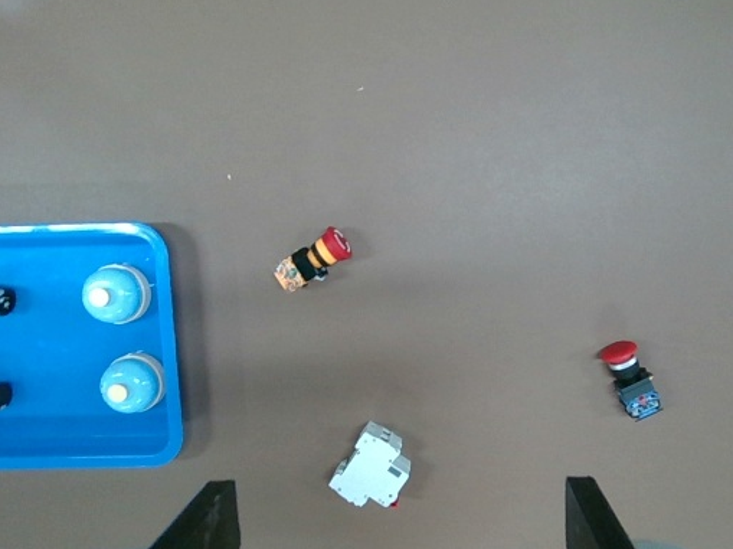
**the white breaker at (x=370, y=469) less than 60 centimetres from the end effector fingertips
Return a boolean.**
True

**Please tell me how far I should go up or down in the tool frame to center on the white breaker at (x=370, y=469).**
Down by 17.9 centimetres

